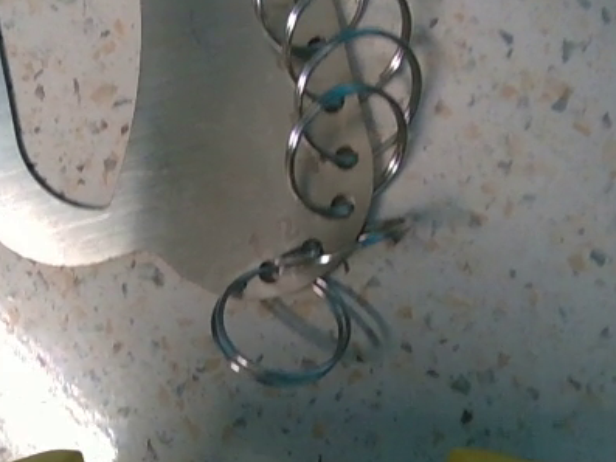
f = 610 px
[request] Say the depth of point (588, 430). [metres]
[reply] 0.106 metres from the camera.
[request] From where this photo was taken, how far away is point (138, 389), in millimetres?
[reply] Around 112 millimetres.
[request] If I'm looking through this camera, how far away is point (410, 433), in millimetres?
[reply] About 108 millimetres from the camera.
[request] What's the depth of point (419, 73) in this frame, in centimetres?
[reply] About 10.9 centimetres from the camera.
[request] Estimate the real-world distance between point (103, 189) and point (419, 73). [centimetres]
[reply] Somewhere around 6.2 centimetres.
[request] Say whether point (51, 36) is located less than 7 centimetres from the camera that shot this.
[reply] no
